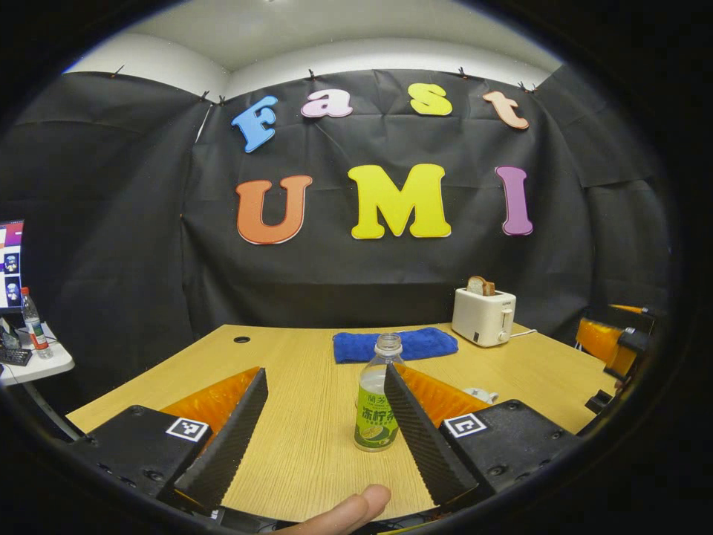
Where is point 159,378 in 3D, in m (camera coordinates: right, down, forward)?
(-0.396, 0.267, 0.304)

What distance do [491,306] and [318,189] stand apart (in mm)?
666

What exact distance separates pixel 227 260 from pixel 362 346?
564 mm

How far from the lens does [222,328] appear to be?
0.677m

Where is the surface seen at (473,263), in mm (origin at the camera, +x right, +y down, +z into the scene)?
(393, -16, 718)

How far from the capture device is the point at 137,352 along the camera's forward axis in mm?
485

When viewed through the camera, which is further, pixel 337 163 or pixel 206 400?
pixel 337 163

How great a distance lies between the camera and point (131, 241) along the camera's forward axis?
514 millimetres

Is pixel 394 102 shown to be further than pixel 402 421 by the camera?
Yes

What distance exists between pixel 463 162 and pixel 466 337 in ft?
2.174

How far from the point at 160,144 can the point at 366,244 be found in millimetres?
949

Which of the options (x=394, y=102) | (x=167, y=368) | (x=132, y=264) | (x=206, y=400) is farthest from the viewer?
(x=394, y=102)

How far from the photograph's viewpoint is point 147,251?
0.578 metres

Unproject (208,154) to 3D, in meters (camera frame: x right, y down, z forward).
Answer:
(-0.611, -0.560, 0.750)

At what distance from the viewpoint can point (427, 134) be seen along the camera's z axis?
71.1 centimetres

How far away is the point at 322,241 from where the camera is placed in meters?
0.742

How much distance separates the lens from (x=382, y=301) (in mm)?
748

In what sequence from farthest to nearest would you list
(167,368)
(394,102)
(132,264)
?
(394,102) > (132,264) > (167,368)

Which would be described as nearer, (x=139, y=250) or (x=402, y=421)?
(x=402, y=421)

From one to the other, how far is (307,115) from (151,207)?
2.386 feet

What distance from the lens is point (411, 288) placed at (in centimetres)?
73.4

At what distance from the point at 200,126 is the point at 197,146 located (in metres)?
0.155

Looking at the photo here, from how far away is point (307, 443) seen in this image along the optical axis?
0.230m
